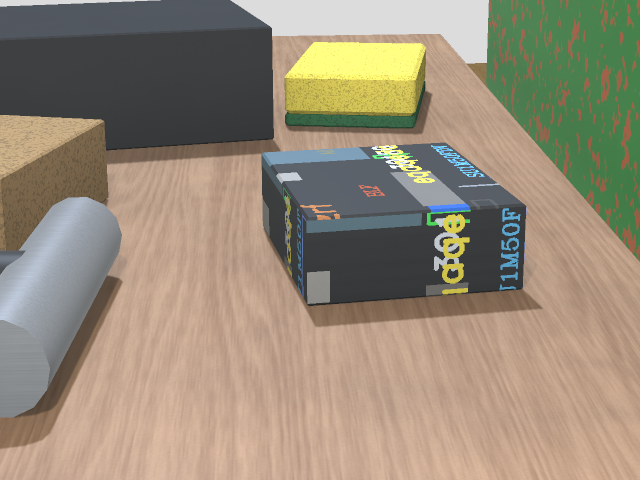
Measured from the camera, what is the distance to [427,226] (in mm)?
405

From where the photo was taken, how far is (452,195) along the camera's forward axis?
1.375 ft

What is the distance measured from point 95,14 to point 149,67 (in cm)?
6.7

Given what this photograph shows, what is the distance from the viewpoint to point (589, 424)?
1.068ft

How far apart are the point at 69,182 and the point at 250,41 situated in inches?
5.83

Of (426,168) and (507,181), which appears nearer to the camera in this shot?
(426,168)

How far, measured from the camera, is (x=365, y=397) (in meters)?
0.342

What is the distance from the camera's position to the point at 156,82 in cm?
59.4

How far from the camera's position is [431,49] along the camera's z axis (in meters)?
0.855

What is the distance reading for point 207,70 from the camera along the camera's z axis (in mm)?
599

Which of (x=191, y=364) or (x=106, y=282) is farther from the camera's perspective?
(x=106, y=282)

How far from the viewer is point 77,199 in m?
0.425

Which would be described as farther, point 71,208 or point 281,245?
point 281,245

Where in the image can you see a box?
[391, 223]

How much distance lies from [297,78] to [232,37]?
5.0cm

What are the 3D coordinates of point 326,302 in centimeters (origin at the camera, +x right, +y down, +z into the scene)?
(0.2, 1.9, 40.6)

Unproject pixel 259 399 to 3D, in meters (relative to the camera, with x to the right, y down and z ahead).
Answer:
(-0.016, 0.041, 0.341)

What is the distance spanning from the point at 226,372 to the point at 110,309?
0.205 feet
